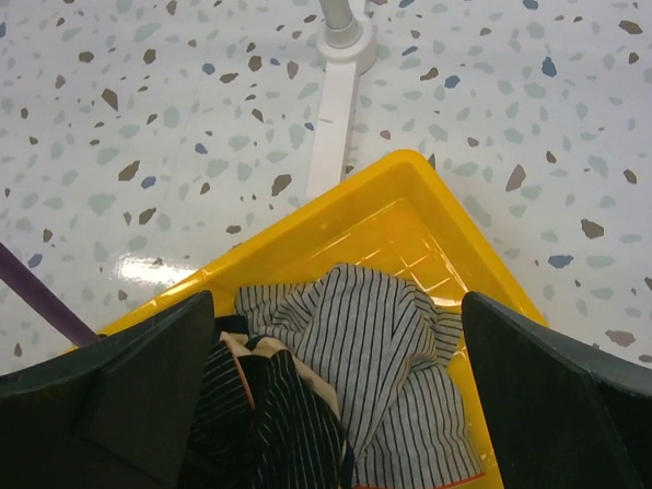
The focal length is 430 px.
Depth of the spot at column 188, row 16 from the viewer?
47.3 cm
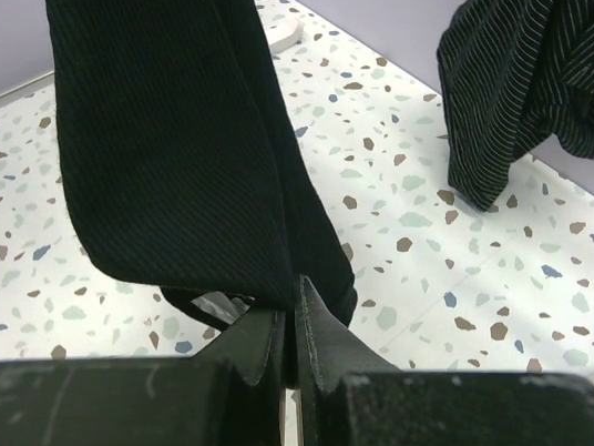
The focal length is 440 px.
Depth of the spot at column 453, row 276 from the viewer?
42.8 cm
